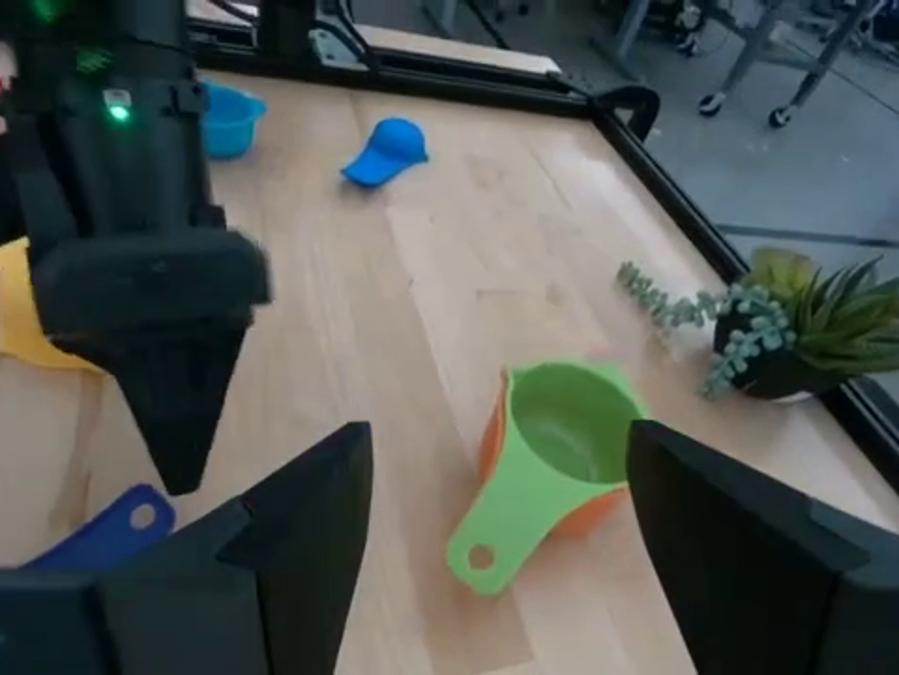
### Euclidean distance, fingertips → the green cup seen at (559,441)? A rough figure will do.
9 in

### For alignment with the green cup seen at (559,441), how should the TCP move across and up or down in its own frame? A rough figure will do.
right by 2 in, down by 4 in

